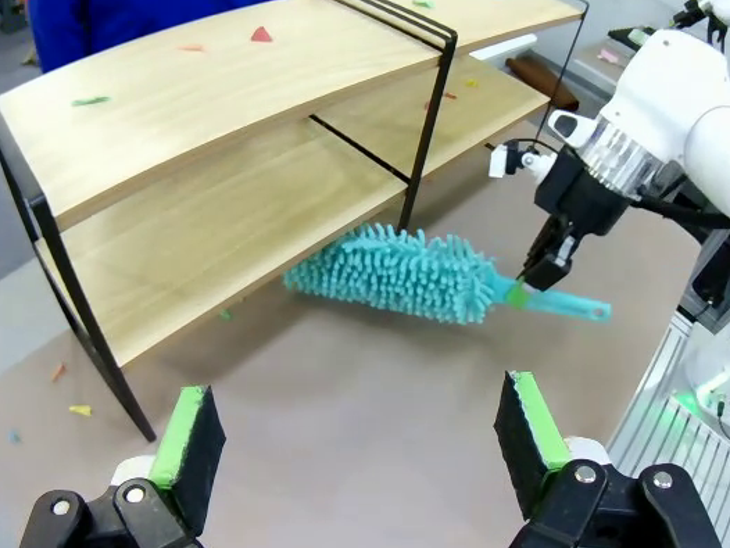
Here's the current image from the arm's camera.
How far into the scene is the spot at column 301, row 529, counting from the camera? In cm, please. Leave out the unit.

48.4

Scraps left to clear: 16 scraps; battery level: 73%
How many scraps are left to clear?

16 scraps

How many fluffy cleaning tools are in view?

One

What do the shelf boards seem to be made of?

Light-coloured wood

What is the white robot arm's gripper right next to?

The duster's handle

